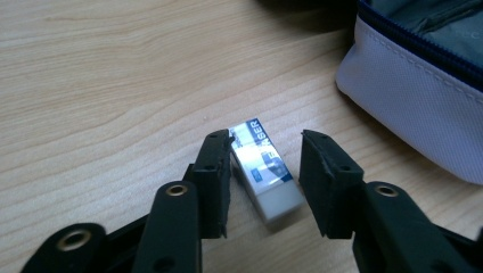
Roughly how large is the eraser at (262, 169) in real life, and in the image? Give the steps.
Physical size ≈ 4.0 cm
Opposite edges: (237, 125), (286, 212)
Size in the image = √((286 - 237)² + (212 - 125)²) = 100 px
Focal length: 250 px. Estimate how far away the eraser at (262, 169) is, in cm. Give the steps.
Distance from the camera = focal length × physical size / size in the image = 250 × 4.0 / 100 = 10.0 cm
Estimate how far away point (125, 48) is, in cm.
15.1
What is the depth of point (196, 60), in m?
0.15
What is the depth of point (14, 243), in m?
0.10
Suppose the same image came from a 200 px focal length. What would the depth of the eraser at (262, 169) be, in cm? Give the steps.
Distance from the camera = focal length × physical size / size in the image = 200 × 4.0 / 100 = 8.0 cm
